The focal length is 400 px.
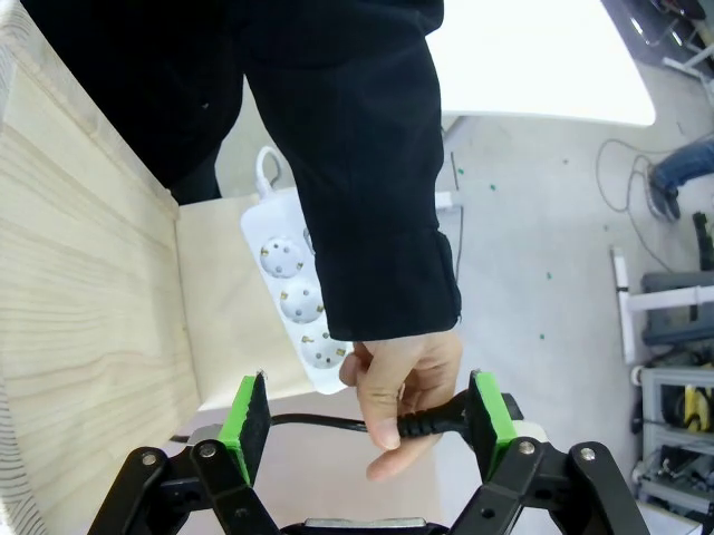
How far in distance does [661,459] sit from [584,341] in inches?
27.47

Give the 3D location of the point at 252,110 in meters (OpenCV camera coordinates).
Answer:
(-0.387, -0.613, 1.380)

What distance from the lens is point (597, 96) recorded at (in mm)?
559

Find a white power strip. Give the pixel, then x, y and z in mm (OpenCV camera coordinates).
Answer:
(292, 299), at (-54, 19, 333)

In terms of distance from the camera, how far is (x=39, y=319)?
0.402 ft

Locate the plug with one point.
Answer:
(437, 424)

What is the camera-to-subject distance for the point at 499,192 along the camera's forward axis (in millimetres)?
1492

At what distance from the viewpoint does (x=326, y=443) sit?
0.414 meters

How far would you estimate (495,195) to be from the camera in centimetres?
148.8

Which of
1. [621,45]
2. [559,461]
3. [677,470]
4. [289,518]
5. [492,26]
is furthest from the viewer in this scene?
[677,470]

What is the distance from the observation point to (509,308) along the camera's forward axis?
1.439 m

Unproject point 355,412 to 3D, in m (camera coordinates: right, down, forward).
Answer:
(-0.002, 0.147, 0.423)

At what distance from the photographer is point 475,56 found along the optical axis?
1.708ft

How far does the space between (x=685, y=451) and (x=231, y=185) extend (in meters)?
2.137

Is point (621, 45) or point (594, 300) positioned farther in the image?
point (594, 300)

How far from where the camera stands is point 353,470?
41.4 cm

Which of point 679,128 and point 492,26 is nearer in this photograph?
point 492,26

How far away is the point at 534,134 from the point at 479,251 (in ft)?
2.063

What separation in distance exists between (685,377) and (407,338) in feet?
5.262
